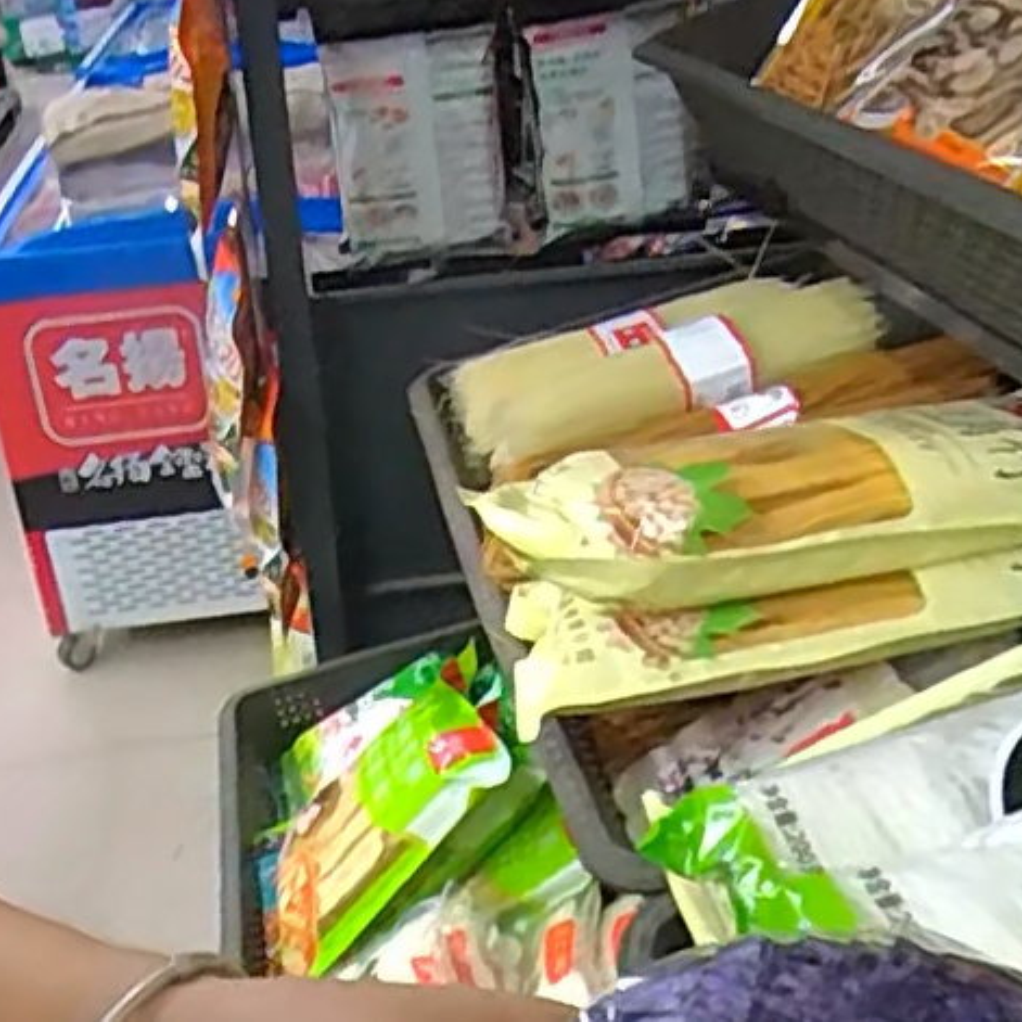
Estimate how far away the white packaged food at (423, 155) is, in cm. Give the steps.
Endpoints: (407, 34), (435, 248)
True span ~ 18.3 cm
Span in the image = sqrt((435 - 407)**2 + (248 - 34)**2) = 216 px
Focal length ~ 1240 px
Depth = focal length * true span / span in the image = 1240 * 18.3 / 216 = 105.1 cm
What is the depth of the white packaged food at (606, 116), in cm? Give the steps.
Endpoints: (602, 14), (629, 222)
True span ~ 18.2 cm
Span in the image = sqrt((629 - 602)**2 + (222 - 14)**2) = 210 px
Depth = focal length * true span / span in the image = 1240 * 18.2 / 210 = 107.5 cm
